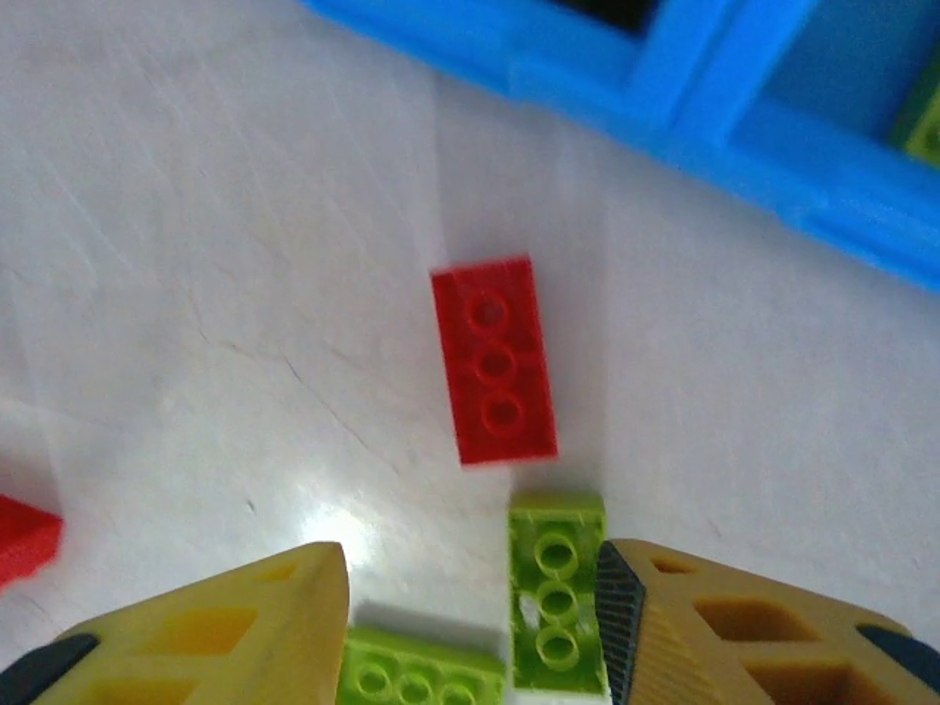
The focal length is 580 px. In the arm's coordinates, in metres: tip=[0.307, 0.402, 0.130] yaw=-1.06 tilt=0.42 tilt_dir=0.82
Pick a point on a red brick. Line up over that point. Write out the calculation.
Red brick: at (495, 360)
Going straight down, the gripper lands at: (509, 446)
Offset right in the image ~ -0.004 m
Offset up in the image ~ 0.028 m
Image right, in the arm's axes = (cos(yaw), sin(yaw)) = (cos(-1.06), sin(-1.06)) = (0.489, -0.872)
Image up, in the arm's axes = (-sin(yaw), cos(yaw)) = (0.872, 0.489)
Move = offset right * image right + offset up * image up = -0.004 * (0.489, -0.872) + 0.028 * (0.872, 0.489) = (0.022, 0.017) m
Target = tip + move = (0.307, 0.402) + (0.022, 0.017) = (0.329, 0.419) m
Distance to move = sqrt(0.022**2 + 0.017**2) = 0.028 m
Lined up before the move (within 0.02 m)? 0.028 >= 0.02, so no
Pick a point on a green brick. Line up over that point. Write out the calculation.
Green brick: at (557, 608)
Going straight down, the gripper lands at: (509, 446)
Offset right in the image ~ 0.015 m
Offset up in the image ~ -0.054 m
Image right, in the arm's axes = (cos(yaw), sin(yaw)) = (cos(-1.06), sin(-1.06)) = (0.489, -0.872)
Image up, in the arm's axes = (-sin(yaw), cos(yaw)) = (0.872, 0.489)
Move = offset right * image right + offset up * image up = 0.015 * (0.489, -0.872) + (-0.054) * (0.872, 0.489) = (-0.040, -0.039) m
Target = tip + move = (0.307, 0.402) + (-0.040, -0.039) = (0.267, 0.363) m
Distance to move = sqrt((-0.040)**2 + (-0.039)**2) = 0.056 m
Lined up before the move (within 0.02 m)? 0.056 >= 0.02, so no
